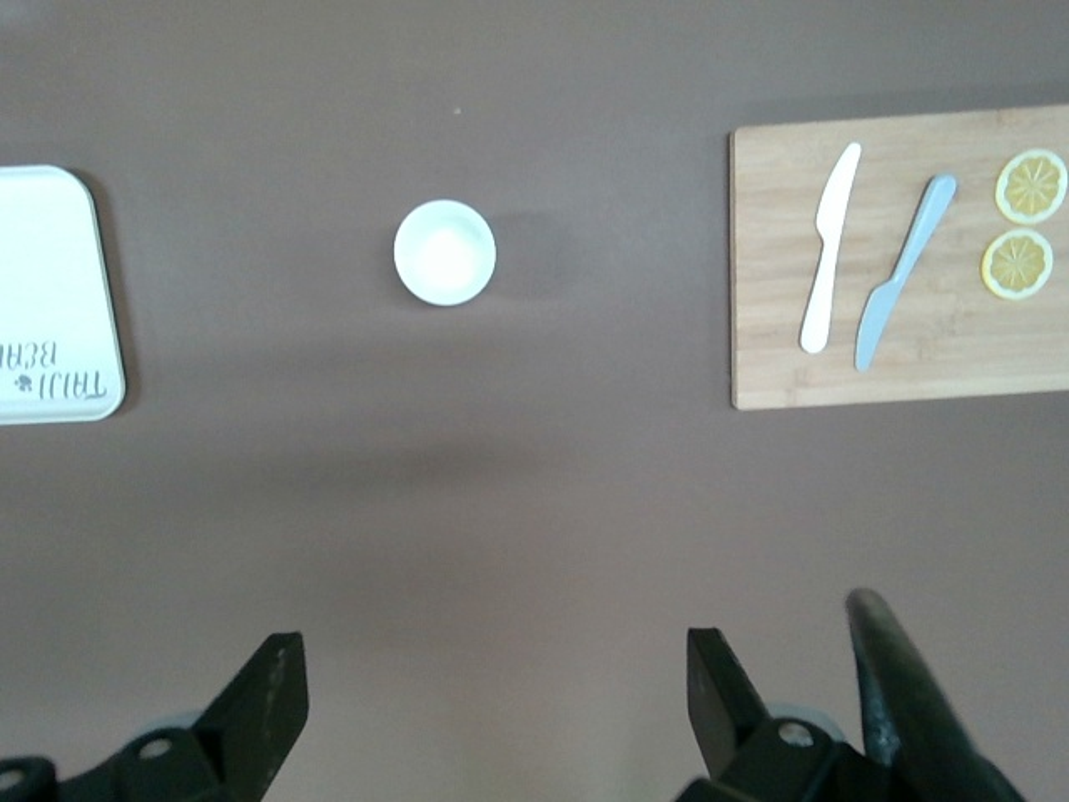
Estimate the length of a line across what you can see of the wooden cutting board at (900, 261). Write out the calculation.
True span: about 23.8 cm
Endpoints: (892, 117), (909, 398)
Span in the image = sqrt((909 - 892)^2 + (398 - 117)^2) = 282 px
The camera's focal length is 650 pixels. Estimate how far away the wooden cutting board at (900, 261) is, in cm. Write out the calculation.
Distance = focal length * true span / span in the image = 650 * 23.8 / 282 = 54.9 cm
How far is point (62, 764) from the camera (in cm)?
66.4
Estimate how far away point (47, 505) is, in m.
0.61
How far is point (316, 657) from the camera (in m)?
0.64
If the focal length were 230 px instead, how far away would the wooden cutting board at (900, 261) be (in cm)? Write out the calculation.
Distance = focal length * true span / span in the image = 230 * 23.8 / 282 = 19.4 cm
